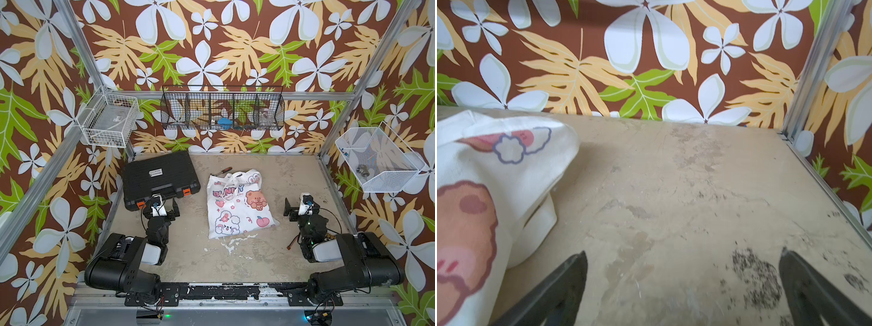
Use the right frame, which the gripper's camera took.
the pouch seen at (458, 188) distance from viewpoint: 5.7 inches.
L/R of the pouch seen at (458, 188) w.r.t. gripper: Left.
